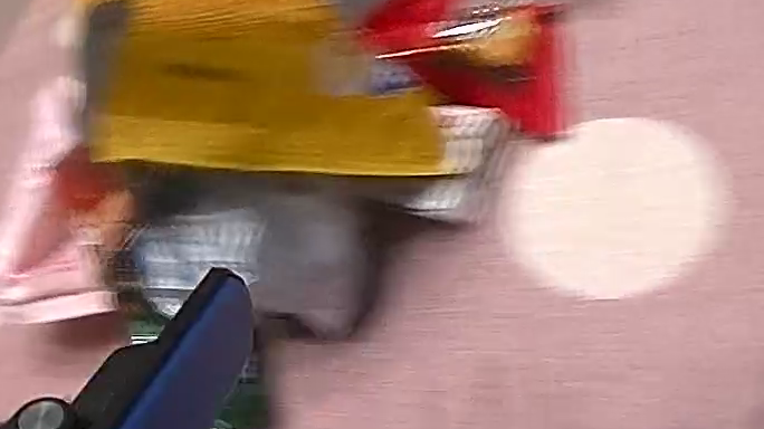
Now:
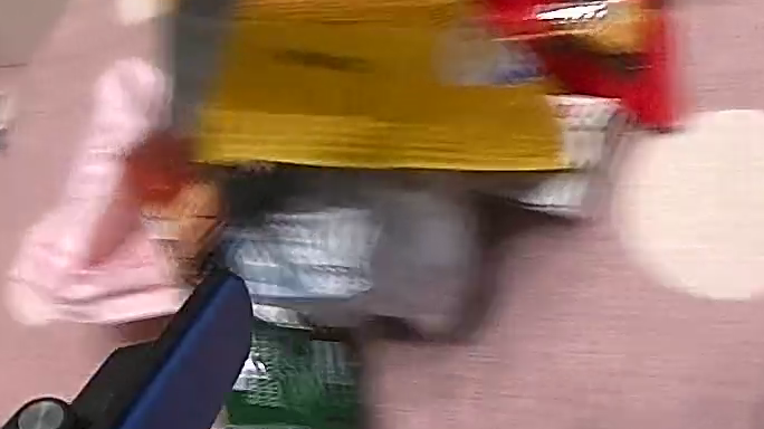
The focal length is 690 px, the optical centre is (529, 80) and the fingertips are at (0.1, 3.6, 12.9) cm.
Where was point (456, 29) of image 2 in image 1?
[329, 44]
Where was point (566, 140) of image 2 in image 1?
[448, 148]
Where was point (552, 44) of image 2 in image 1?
[431, 58]
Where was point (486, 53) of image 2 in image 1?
[360, 66]
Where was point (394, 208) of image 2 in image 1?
[281, 210]
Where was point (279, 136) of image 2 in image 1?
[167, 140]
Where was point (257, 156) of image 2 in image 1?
[147, 157]
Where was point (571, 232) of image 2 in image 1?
[453, 235]
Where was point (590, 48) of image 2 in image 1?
[470, 62]
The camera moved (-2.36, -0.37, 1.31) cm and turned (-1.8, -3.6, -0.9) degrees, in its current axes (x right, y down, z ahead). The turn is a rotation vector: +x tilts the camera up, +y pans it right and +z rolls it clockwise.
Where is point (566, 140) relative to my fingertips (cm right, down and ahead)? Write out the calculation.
Match in image 1: (448, 148)
Lens distortion: small
Corrected for the turn = (448, 148) rotated by (1.8, 3.6, 0.9) degrees = (491, 125)
Parallax in x = 491 - 566 = -75 px
Pixels from centre = 491 - 529 = -38 px
Depth = (focal length * move right - pixels from centre * move ahead) / parallax = (690 * (-2.36) - (-38) * 1.31) / (-75) = (-1628.4 - (-49.78)) / (-75) = -1578.62 / (-75) = 21.0 cm
Right of the camera = (x - centre x) * depth / focal length = (566 - 529) * 21.0 / 690 = 1.1 cm
Down from the camera = (y - centre y) * depth / focal length = (140 - 80) * 21.0 / 690 = 1.8 cm
From the fingertips = (right, down, depth) - fingertips = (1.1, 1.8, 21.0) - (0.1, 3.6, 12.9) = (1.0, -1.8, 8.1) cm
Would the fingertips close on that exact spot? no
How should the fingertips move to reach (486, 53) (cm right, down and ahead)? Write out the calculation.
Match in image 1: (360, 66)
Lens distortion: small
Corrected for the turn = (360, 66) rotated by (1.8, 3.6, 0.9) degrees = (406, 42)
Parallax in x = 406 - 486 = -80 px
Pixels from centre = 406 - 529 = -123 px
Depth = (focal length * move right - pixels from centre * move ahead) / parallax = (690 * (-2.36) - (-123) * 1.31) / (-80) = (-1628.4 - (-161.13)) / (-80) = -1467.27 / (-80) = 18.3 cm
Right of the camera = (x - centre x) * depth / focal length = (486 - 529) * 18.3 / 690 = -1.1 cm
Down from the camera = (y - centre y) * depth / focal length = (53 - 80) * 18.3 / 690 = -0.7 cm
From the fingertips = (right, down, depth) - fingertips = (-1.1, -0.7, 18.3) - (0.1, 3.6, 12.9) = (-1.2, -4.3, 5.4) cm
Would the fingertips close on that exact spot? no
